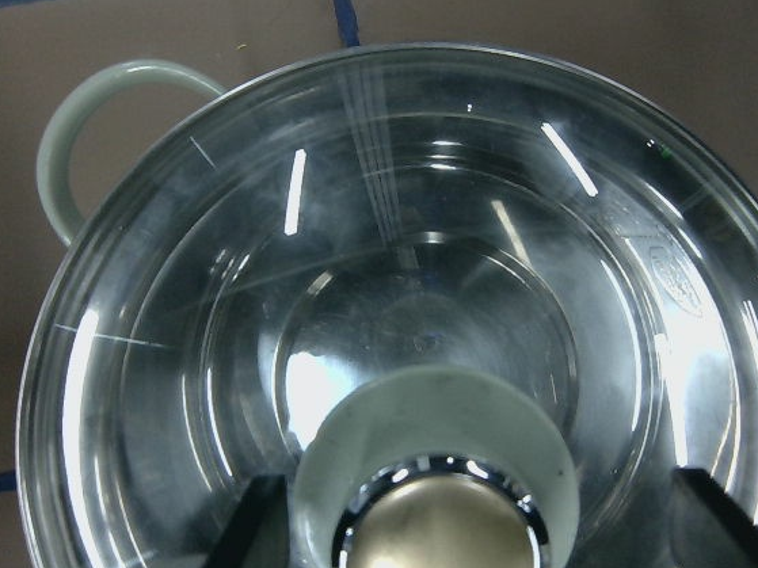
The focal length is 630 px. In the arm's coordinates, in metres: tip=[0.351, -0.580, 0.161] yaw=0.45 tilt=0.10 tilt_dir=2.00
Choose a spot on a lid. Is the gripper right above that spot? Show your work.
Lid: pixel (217, 351)
Spot straight below the gripper: (475, 489)
Offset right in the image: about -0.092 m
Offset up in the image: about 0.025 m
Image right, in the arm's axes = (cos(yaw), sin(yaw)) = (cos(0.45), sin(0.45)) = (0.900, 0.435)
Image up, in the arm's axes = (-sin(yaw), cos(yaw)) = (-0.435, 0.900)
Move = offset right * image right + offset up * image up = -0.092 * (0.900, 0.435) + 0.025 * (-0.435, 0.900) = (-0.094, -0.018) m
New position = tip + move = (0.351, -0.580) + (-0.094, -0.018) = (0.257, -0.598) m
Distance to move = sqrt((-0.094)^2 + (-0.018)^2) = 0.096 m
Lined up (within 0.02 m)? 0.096 >= 0.02, so no
